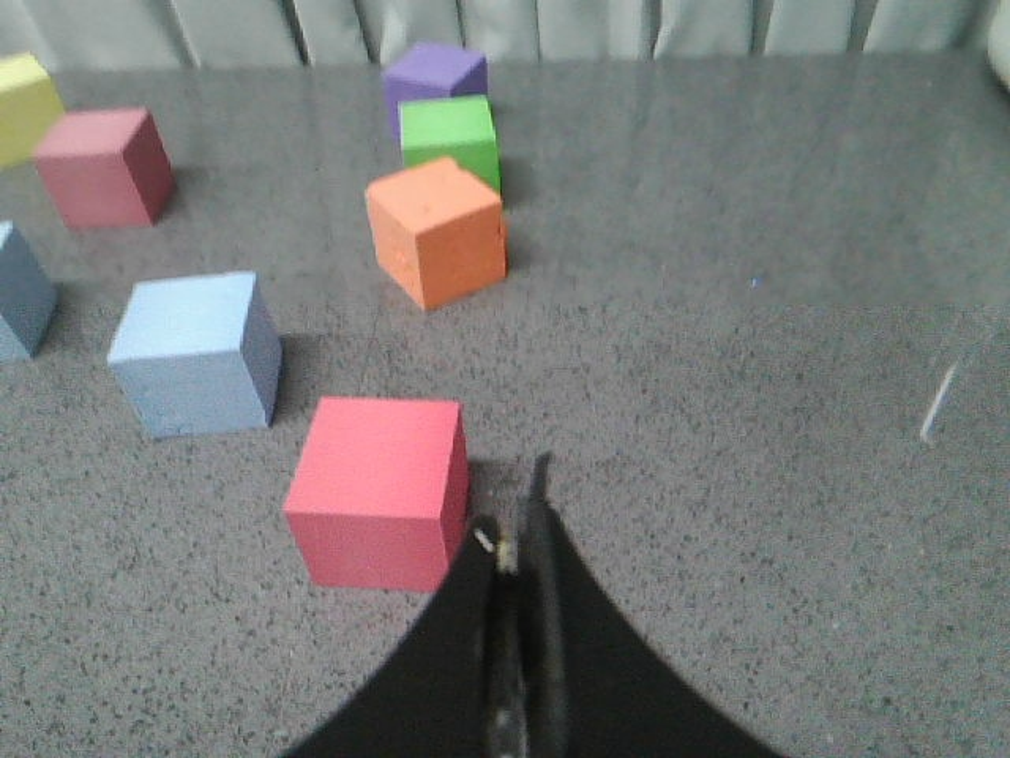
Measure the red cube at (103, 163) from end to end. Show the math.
Physical size ≈ 7.9 cm
Opposite edges: (100, 111), (107, 226)
Size in the image = sqrt((107 - 100)^2 + (226 - 111)^2) = 115 px
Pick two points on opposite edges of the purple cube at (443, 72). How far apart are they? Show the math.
Physical size ≈ 7.9 cm
Opposite edges: (386, 103), (478, 54)
Size in the image = sqrt((478 - 386)^2 + (103 - 54)^2) = 104 px
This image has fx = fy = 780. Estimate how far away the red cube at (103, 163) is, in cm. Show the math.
Depth = focal length * physical size / size in the image = 780 * 7.9 / 115 = 53.6 cm
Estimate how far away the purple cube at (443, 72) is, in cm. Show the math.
Depth = focal length * physical size / size in the image = 780 * 7.9 / 104 = 59.2 cm
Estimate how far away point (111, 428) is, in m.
0.412
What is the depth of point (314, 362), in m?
0.443
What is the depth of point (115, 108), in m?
0.687
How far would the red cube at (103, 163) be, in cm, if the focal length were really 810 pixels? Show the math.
Depth = focal length * physical size / size in the image = 810 * 7.9 / 115 = 55.6 cm
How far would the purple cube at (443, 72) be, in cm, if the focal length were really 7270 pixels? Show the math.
Depth = focal length * physical size / size in the image = 7270 * 7.9 / 104 = 552.2 cm
